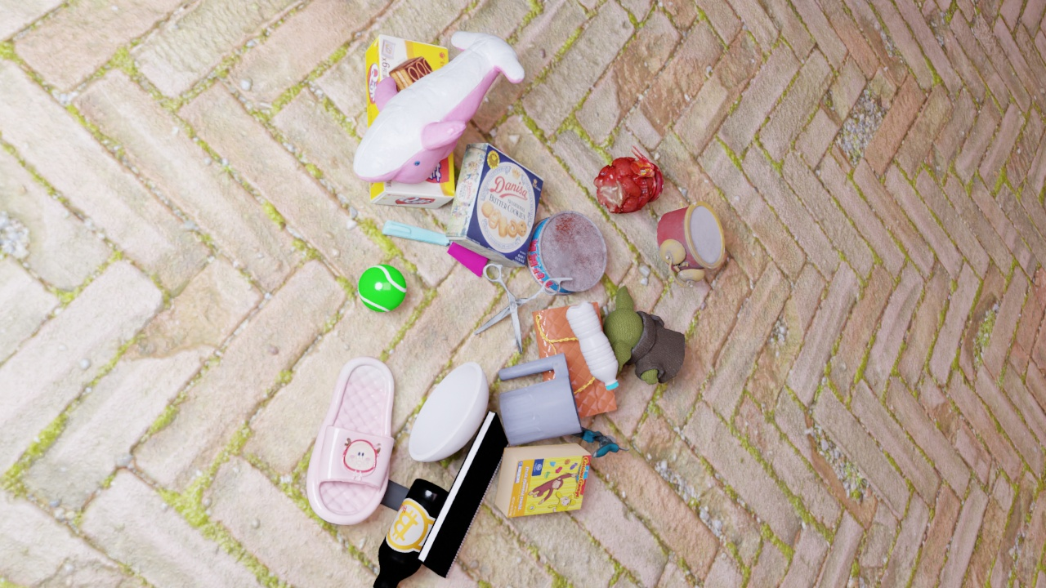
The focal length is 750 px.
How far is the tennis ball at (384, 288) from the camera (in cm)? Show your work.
Edges: (357, 288), (406, 288)
Physical size parallel to the image plane ≈ 6.7 cm
Size in pixels = 406 - 357 = 49 px
Depth = focal length * physical size / size in pixels = 750 * 6.7 / 49 = 102.6 cm
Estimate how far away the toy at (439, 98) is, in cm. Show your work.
Edges: (496, 36), (357, 176)
Physical size parallel to the image plane ≈ 26.3 cm
Size in pixels = sqrt((496 - 357)^2 + (176 - 36)^2) = 197 px
Depth = focal length * physical size / size in pixels = 750 * 26.3 / 197 = 100.1 cm
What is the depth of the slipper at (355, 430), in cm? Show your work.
Edges: (366, 357), (340, 524)
Physical size parallel to the image plane ≈ 21.9 cm
Size in pixels = sqrt((366 - 340)^2 + (524 - 357)^2) = 169 px
Depth = focal length * physical size / size in pixels = 750 * 21.9 / 169 = 97.2 cm
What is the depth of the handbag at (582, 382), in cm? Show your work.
Edges: (542, 309), (598, 414)
Physical size parallel to the image plane ≈ 18.4 cm
Size in pixels = sqrt((598 - 542)^2 + (414 - 309)^2) = 119 px
Depth = focal length * physical size / size in pixels = 750 * 18.4 / 119 = 116.0 cm
